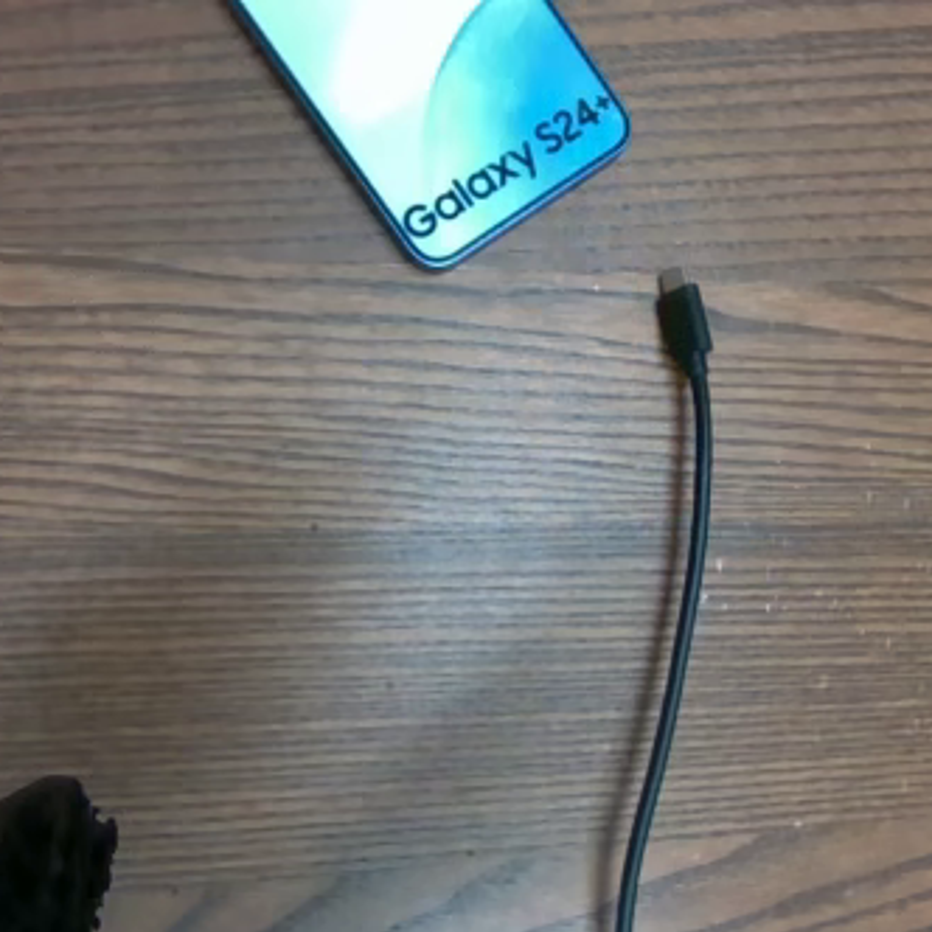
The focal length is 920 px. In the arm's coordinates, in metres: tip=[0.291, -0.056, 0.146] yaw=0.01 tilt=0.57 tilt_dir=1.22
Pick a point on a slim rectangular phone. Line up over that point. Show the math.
Slim rectangular phone: pixel (458, 96)
Going straight down, the gripper lands at: (412, 668)
Offset right in the picture ≈ 0.008 m
Offset up in the picture ≈ 0.156 m
Picture right, in the arm's axes = (cos(yaw), sin(yaw)) = (cos(0.01), sin(0.01)) = (1.000, 0.010)
Picture up, in the arm's axes = (-sin(yaw), cos(yaw)) = (-0.010, 1.000)
Move = offset right * picture right + offset up * picture up = 0.008 * (1.000, 0.010) + 0.156 * (-0.010, 1.000) = (0.006, 0.156) m
Goal = tip + move = (0.291, -0.056) + (0.006, 0.156) = (0.297, 0.100) m
Distance to move = sqrt(0.006^2 + 0.156^2) = 0.156 m
Lined up before moving (within 0.02 m)? 0.156 >= 0.02, so no
